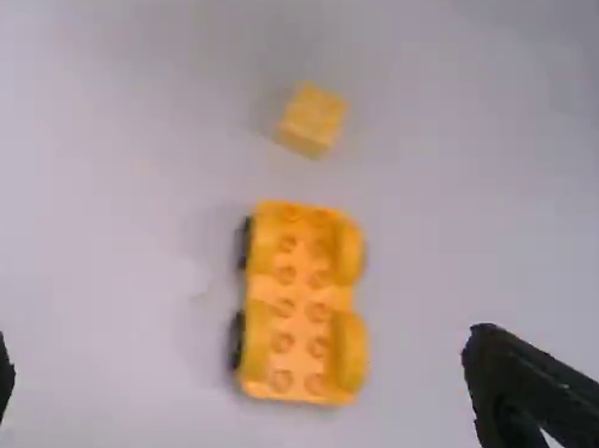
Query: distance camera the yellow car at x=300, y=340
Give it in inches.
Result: 8.4 in.
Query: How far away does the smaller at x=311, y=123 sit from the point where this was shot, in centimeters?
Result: 27.8 cm.
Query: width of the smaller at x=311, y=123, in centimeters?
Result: 3.4 cm.
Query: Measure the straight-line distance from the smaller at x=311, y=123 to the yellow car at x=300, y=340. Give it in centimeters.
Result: 12.5 cm.
